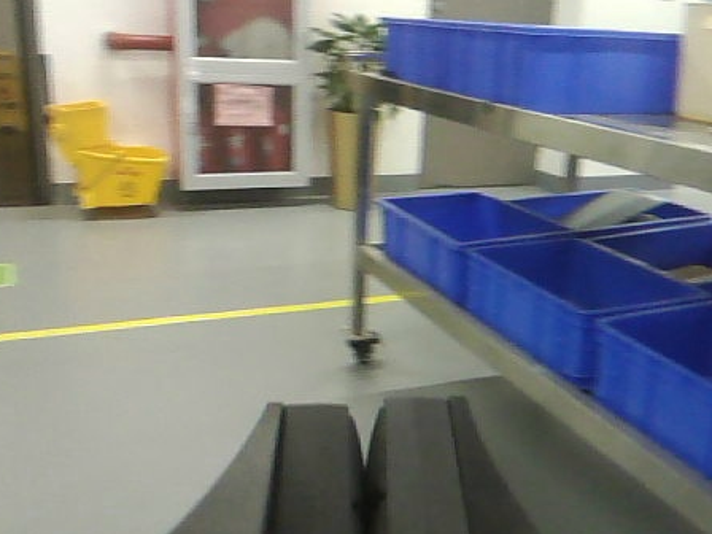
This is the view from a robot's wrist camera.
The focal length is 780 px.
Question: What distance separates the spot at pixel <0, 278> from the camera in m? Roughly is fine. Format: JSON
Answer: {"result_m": 3.0}

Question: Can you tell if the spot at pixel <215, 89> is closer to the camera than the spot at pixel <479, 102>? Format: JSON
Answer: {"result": false}

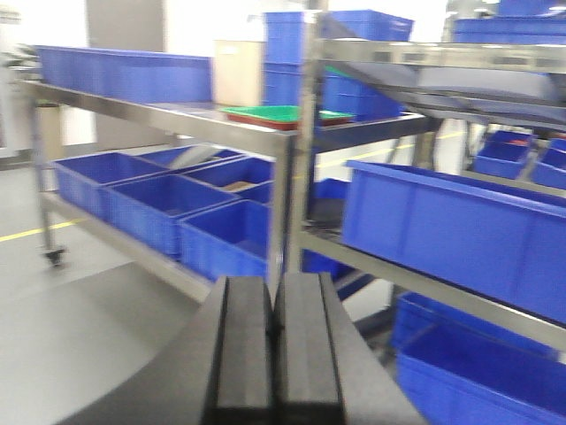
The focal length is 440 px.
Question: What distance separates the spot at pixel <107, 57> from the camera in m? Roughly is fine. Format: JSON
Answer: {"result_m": 1.4}

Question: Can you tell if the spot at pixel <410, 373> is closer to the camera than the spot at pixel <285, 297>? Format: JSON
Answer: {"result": false}

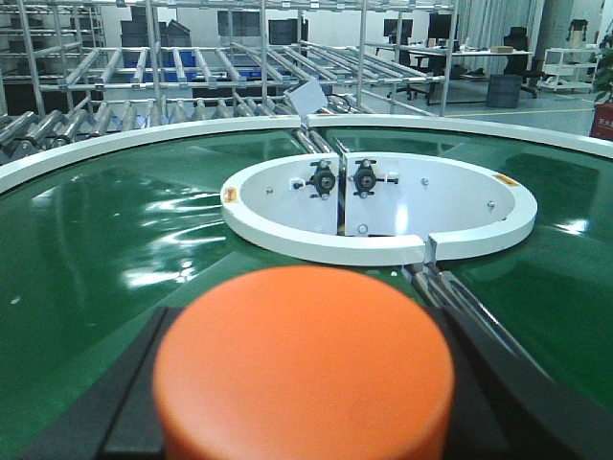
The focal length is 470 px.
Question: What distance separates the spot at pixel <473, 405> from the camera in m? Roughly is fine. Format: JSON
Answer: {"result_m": 0.1}

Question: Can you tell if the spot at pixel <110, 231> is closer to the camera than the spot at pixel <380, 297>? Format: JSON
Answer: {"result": false}

